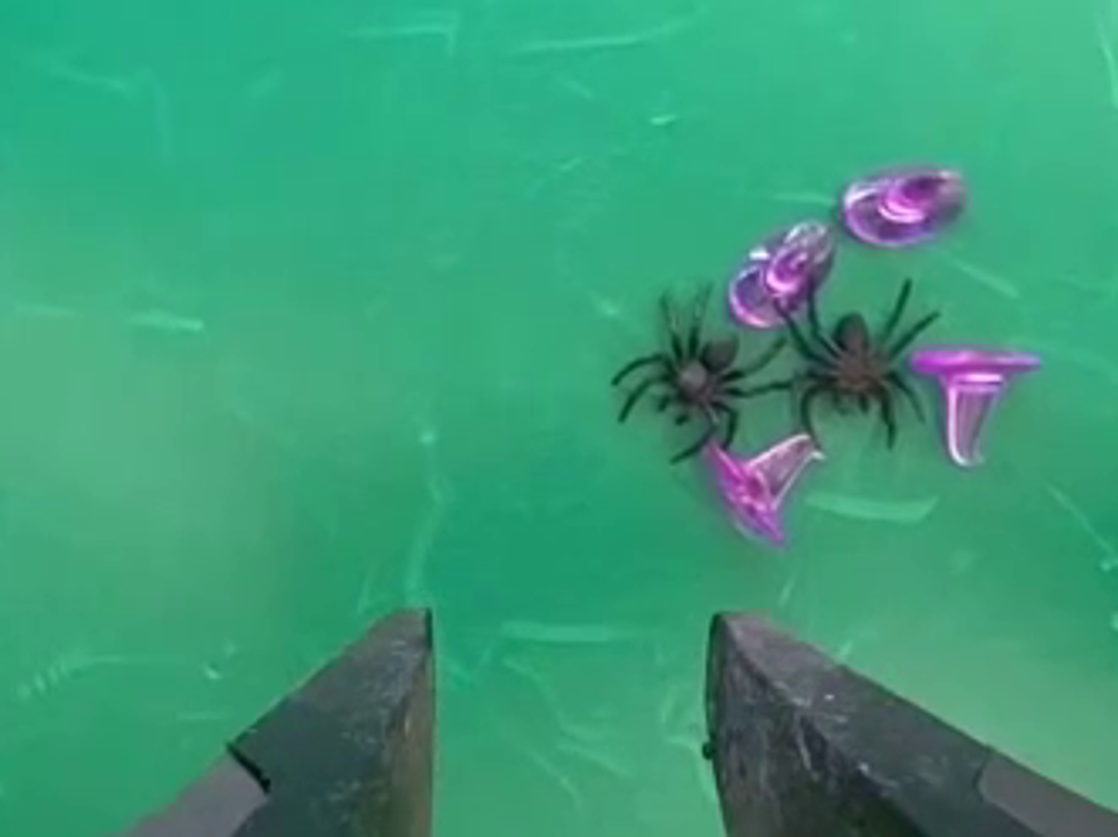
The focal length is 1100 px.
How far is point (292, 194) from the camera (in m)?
0.217
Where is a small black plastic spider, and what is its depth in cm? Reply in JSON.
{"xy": [697, 376], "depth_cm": 21.5}
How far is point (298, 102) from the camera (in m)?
0.217
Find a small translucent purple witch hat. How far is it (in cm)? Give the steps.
Location: (900, 204)
Opposite edges: (842, 205), (964, 205)
Size in the image = 964 - 842 = 122 px
Real size ≈ 2.3 cm
Distance from the camera = focal length × real size / size in the image = 1100 × 2.3 / 122 = 20.7 cm
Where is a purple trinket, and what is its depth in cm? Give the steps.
Location: (977, 372)
Opposite edges: (914, 361), (992, 407)
Size in the image = √((992 - 914)² + (407 - 361)²) = 91 px
Real size ≈ 1.8 cm
Distance from the camera = focal length × real size / size in the image = 1100 × 1.8 / 91 = 21.8 cm
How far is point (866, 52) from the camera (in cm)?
21.2
